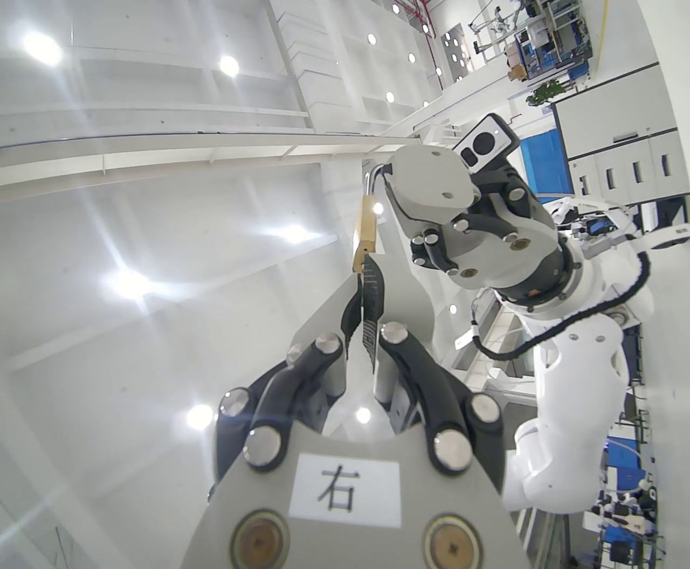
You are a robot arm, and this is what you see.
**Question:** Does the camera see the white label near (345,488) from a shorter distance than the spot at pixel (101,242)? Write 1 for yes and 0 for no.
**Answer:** 1

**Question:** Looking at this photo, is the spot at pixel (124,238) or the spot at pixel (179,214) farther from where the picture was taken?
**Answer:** The spot at pixel (179,214).

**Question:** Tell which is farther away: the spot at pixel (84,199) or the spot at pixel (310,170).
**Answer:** The spot at pixel (310,170), by depth.

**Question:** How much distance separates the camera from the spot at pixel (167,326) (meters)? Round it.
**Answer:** Around 2.3 meters.

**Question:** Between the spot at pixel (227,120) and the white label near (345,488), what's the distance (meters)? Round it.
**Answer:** It comes to 3.5 meters.

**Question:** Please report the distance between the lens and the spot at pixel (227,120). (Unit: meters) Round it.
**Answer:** I'd say 2.8 meters.

